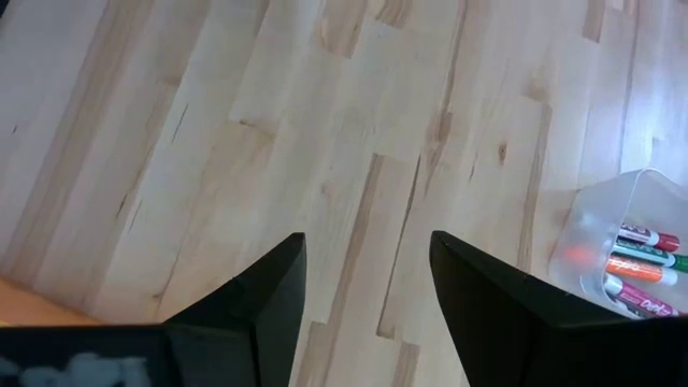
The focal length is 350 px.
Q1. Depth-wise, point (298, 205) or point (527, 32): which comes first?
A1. point (298, 205)

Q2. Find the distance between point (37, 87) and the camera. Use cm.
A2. 27.3

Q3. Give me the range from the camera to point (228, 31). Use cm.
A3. 30.9

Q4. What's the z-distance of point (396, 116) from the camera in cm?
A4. 33.2

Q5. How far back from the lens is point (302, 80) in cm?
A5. 31.7

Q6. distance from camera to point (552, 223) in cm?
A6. 35.2

